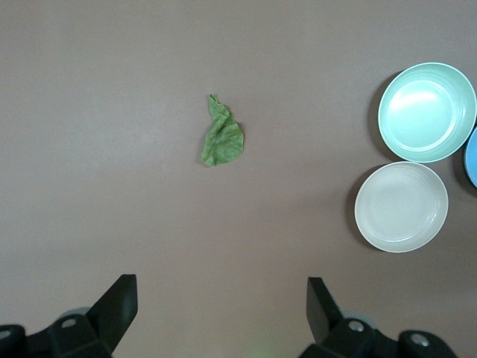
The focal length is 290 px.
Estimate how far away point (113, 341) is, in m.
0.120
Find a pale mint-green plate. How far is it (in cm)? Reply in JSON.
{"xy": [428, 107], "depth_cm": 59.2}
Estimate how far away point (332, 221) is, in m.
0.637
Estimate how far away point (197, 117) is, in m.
0.607
